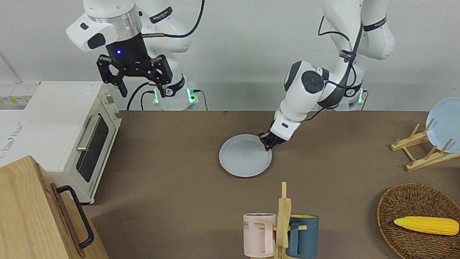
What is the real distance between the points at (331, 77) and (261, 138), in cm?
29.0
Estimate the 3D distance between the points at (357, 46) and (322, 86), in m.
0.176
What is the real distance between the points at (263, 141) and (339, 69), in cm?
32.8
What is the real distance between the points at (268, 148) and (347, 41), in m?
0.431
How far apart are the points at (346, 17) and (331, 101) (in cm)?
23.1
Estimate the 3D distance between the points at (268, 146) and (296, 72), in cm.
29.2
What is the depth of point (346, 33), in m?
0.877
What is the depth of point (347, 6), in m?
0.834
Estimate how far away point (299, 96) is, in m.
0.851
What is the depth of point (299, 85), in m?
0.842
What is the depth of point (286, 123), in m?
0.932
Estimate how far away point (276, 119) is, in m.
0.933
